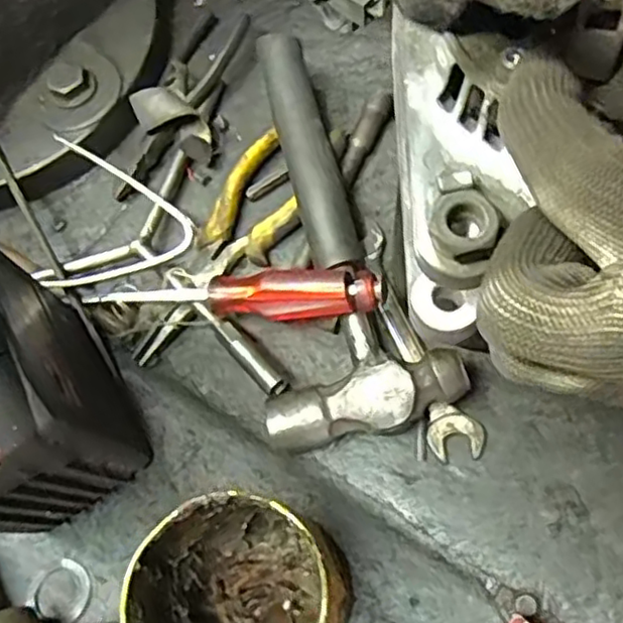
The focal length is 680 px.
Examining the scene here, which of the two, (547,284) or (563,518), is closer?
(547,284)

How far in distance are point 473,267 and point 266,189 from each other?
258 mm

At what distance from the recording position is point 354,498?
364mm

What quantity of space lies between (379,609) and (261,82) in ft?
1.12

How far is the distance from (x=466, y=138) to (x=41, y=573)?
0.31m

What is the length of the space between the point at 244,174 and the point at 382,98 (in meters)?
0.10

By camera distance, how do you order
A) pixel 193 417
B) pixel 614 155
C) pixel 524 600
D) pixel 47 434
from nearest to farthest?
pixel 614 155, pixel 47 434, pixel 524 600, pixel 193 417

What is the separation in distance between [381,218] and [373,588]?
21.0 cm

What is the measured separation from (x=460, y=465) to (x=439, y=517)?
2.9cm

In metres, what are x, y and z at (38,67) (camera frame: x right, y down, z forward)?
(-0.177, -0.159, 0.440)

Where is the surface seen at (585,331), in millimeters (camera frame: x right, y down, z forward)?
(65, 5, 158)

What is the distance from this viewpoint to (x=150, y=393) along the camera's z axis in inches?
15.49

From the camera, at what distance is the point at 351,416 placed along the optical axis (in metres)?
0.35

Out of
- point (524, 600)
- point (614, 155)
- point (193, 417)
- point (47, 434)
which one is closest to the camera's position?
point (614, 155)

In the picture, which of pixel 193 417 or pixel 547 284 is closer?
pixel 547 284

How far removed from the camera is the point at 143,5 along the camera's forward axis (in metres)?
0.46

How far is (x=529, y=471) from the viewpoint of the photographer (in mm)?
354

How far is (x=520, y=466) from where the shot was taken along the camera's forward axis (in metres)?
0.36

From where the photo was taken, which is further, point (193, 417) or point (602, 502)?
point (193, 417)

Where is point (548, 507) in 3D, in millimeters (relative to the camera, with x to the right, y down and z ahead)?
(121, 100, 345)

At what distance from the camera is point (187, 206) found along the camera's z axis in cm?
43.9

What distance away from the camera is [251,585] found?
0.33 metres

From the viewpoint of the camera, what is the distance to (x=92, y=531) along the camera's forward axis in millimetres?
373
